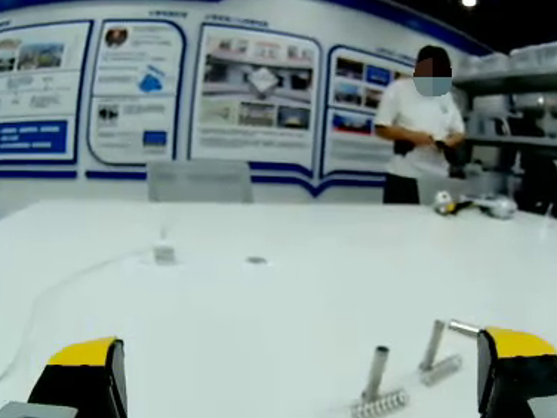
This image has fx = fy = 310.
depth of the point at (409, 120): 1.60m.
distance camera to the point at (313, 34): 2.21m.
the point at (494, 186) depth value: 2.11m.
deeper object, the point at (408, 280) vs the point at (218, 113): The point at (218, 113).
